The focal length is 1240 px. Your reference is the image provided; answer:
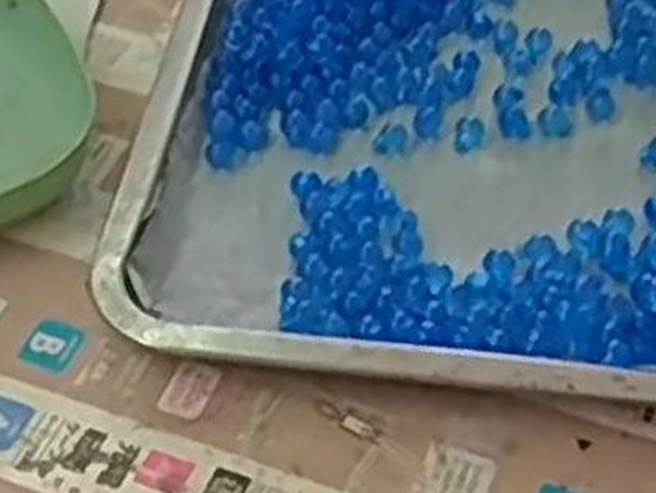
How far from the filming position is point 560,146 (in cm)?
51.9

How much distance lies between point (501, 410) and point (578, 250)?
0.08m

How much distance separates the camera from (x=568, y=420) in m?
0.43

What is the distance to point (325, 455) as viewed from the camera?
1.370 ft

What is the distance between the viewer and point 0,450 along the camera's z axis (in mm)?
419

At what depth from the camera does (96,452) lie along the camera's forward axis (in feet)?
1.37

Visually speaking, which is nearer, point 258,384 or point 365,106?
point 258,384

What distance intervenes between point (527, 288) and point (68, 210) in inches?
7.23

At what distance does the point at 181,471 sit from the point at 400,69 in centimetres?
21.8

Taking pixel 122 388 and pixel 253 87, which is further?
pixel 253 87

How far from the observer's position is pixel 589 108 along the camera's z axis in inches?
20.80

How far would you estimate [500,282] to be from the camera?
458 mm

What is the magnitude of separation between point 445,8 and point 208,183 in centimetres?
14.9

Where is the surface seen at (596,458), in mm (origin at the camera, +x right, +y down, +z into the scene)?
(91, 72, 416)

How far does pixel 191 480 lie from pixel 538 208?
18.2 cm

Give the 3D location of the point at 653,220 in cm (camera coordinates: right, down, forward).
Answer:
(12.7, -1.0, 48.2)

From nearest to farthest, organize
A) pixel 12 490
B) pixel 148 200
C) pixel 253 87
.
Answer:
1. pixel 12 490
2. pixel 148 200
3. pixel 253 87

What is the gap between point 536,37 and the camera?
555 mm

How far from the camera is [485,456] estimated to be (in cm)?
41.8

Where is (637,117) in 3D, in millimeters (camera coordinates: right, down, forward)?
(132, -55, 530)

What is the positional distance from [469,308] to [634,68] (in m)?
0.17

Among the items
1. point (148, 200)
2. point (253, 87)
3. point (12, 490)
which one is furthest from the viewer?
point (253, 87)

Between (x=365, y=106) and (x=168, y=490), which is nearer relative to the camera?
(x=168, y=490)
